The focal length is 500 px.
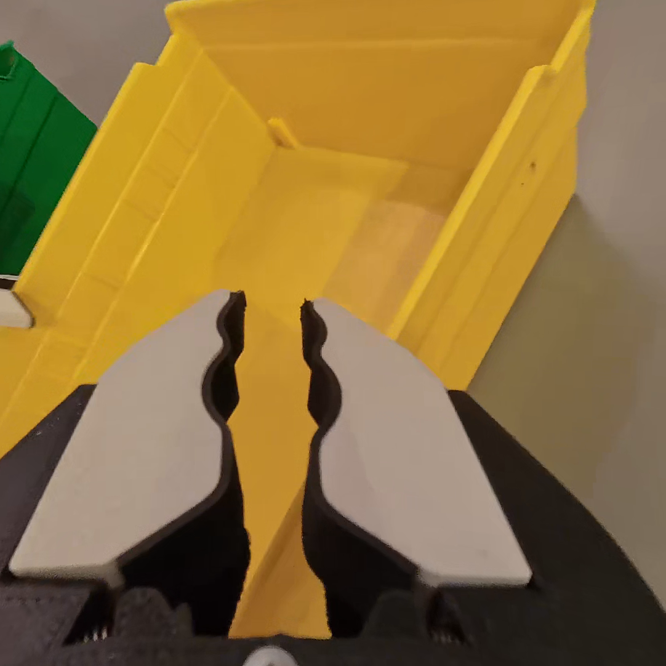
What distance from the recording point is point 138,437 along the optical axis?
7.8cm

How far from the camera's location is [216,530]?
2.72 inches

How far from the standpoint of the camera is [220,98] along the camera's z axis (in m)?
0.288

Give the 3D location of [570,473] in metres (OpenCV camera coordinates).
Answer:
(0.085, 0.052, 0.196)

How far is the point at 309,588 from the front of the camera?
0.141 metres

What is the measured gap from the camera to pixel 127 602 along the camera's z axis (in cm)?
5.5

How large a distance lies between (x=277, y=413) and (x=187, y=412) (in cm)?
17.9

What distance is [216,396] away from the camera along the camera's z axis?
89 mm

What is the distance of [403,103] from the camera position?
237 millimetres

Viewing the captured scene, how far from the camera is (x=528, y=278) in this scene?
8.97 inches

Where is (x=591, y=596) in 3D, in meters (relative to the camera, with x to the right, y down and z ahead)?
(0.031, 0.033, 0.065)

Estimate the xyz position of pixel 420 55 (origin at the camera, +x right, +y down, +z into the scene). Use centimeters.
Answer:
(3.2, -11.1, 20.7)

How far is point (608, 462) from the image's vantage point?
0.192 m
